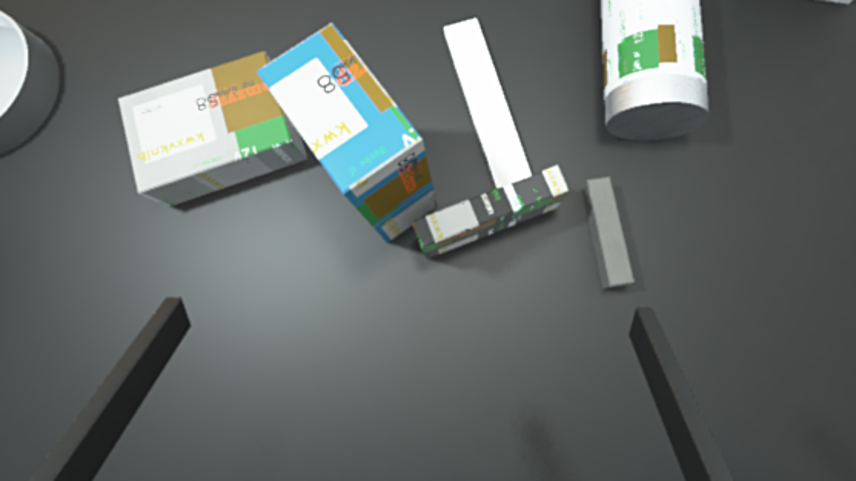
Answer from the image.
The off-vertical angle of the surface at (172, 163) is 90 degrees.
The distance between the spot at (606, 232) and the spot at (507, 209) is 5.9 centimetres.
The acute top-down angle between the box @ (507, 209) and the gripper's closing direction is 23 degrees.
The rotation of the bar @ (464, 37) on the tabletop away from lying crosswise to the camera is 74 degrees.
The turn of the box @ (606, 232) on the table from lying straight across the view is 82 degrees.
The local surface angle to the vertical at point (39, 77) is 1 degree.
